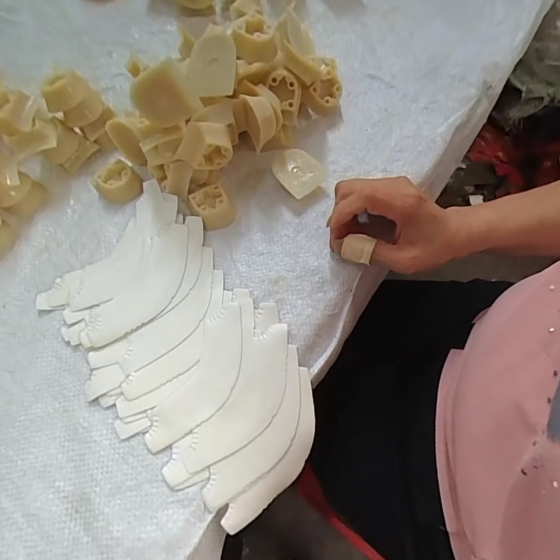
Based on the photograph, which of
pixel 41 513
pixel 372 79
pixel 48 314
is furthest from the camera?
pixel 372 79

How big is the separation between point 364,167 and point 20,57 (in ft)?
1.353

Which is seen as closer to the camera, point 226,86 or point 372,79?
point 226,86

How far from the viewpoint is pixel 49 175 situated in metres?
0.364

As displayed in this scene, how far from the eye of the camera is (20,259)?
0.328 m

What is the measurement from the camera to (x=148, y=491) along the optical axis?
0.835 feet

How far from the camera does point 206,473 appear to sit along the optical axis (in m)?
0.257

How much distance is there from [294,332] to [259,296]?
0.136ft

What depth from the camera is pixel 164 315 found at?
0.973 feet

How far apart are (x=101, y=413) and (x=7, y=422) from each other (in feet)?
0.225

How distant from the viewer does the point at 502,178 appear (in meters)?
1.198

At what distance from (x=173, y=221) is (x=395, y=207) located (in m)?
0.186

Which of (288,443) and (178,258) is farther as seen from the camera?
(178,258)

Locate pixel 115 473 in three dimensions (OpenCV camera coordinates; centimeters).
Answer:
(-11.5, 13.5, 26.0)

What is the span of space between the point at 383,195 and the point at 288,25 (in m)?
0.228

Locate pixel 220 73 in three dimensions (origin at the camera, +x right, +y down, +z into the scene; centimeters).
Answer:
(-4.6, -16.0, 28.8)

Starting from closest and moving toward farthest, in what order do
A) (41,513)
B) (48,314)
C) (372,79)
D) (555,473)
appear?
(555,473), (41,513), (48,314), (372,79)

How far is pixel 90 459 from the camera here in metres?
0.264

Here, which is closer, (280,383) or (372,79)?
(280,383)

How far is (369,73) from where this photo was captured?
40.0 cm

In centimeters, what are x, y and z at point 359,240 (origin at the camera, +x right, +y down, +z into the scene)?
(6.3, -3.1, 29.5)

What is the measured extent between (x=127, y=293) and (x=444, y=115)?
35.2 centimetres

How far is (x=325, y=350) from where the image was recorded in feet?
1.003
